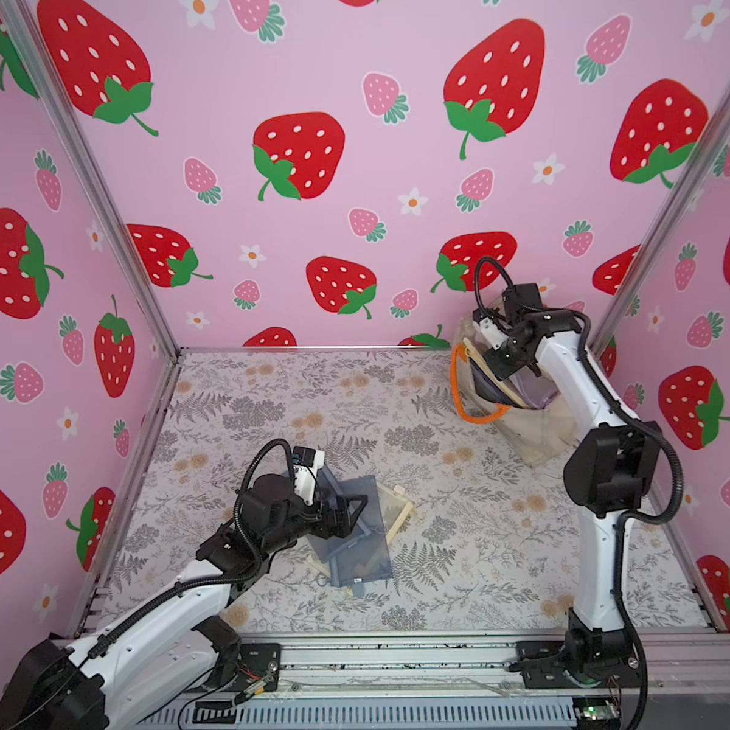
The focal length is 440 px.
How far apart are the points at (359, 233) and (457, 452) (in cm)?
55.1
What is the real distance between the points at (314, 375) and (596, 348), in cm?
79.1
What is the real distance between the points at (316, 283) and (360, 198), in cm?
24.1
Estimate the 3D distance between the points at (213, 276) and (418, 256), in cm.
50.4
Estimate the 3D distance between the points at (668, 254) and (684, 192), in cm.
13.6
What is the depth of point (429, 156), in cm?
88.4
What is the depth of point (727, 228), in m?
0.816
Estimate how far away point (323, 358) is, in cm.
122.0
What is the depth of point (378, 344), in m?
1.278
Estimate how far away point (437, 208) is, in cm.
96.9
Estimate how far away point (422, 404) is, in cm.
112.3
